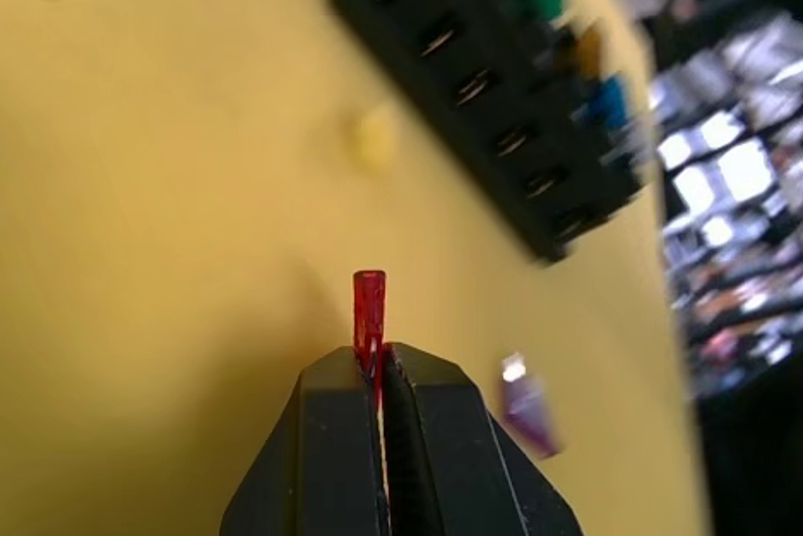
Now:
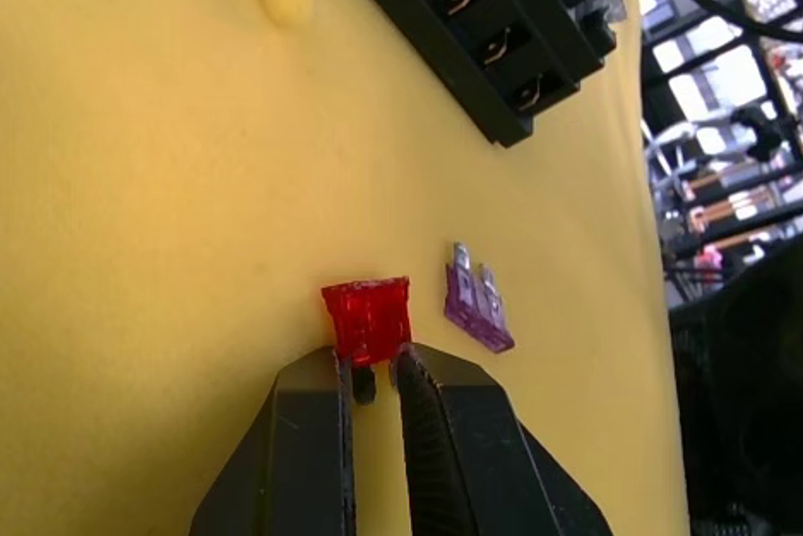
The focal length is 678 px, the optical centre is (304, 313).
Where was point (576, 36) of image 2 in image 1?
[607, 177]
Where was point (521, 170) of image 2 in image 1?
[560, 285]
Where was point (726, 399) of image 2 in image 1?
[749, 498]
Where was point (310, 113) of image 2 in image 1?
[390, 246]
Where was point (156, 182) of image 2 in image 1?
[282, 312]
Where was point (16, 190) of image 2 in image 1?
[187, 324]
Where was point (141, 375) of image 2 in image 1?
hidden
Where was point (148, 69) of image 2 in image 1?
[272, 217]
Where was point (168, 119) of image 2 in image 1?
[288, 258]
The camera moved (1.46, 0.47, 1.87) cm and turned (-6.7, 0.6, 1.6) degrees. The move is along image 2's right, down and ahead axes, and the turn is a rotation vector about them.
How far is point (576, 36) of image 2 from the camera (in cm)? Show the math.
Match in image 1: (607, 177)
Lens distortion: small
Corrected for the turn = (607, 177) rotated by (6.7, -0.6, -1.6) degrees = (603, 84)
Parallax in y = 84 - 36 = 48 px
Pixels from centre = 84 - 313 = -229 px
Depth = (focal length × move down - pixels from centre × move ahead) / parallax = (678 × 0.47 - (-229) × 1.87) / 48 = (318.66 - (-428.23)) / 48 = 746.89 / 48 = 15.6 cm
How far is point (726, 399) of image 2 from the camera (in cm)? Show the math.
Match in image 1: (749, 498)
Lens distortion: too large to triangulate
Depth ≈ 26.5 cm
